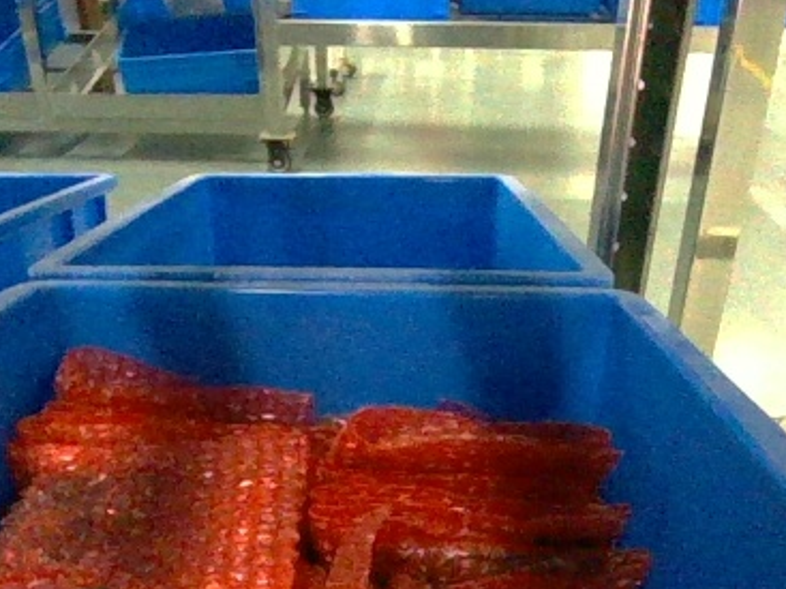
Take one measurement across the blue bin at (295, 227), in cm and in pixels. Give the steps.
Physical size ≈ 34.5 cm
Edges: (106, 225), (569, 231)
Apparent size = sqrt((569 - 106)^2 + (231 - 225)^2) = 463 px
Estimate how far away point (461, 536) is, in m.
0.382
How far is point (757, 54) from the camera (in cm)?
66.3
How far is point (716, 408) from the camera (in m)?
0.317
